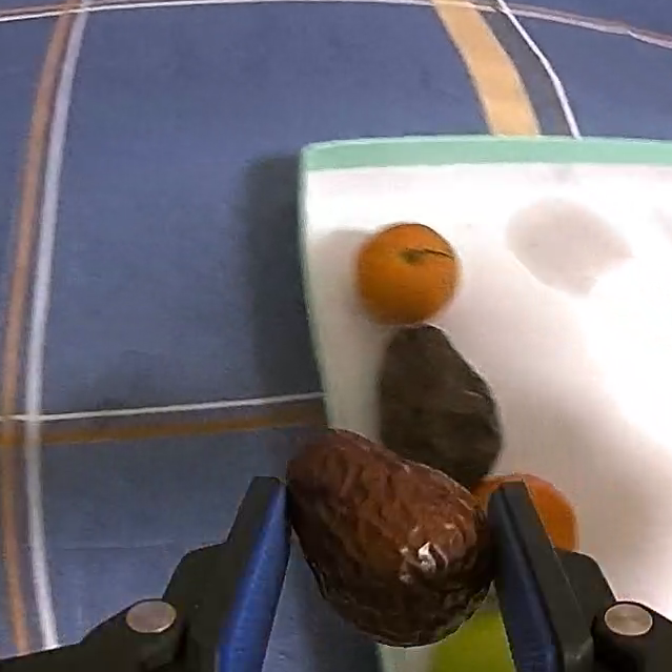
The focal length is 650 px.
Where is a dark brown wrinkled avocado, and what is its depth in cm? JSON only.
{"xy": [387, 548], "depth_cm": 9.7}
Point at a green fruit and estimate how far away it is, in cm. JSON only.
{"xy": [482, 669], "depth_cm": 14.8}
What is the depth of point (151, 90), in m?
0.261
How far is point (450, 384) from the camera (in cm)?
18.8
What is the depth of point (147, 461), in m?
0.191
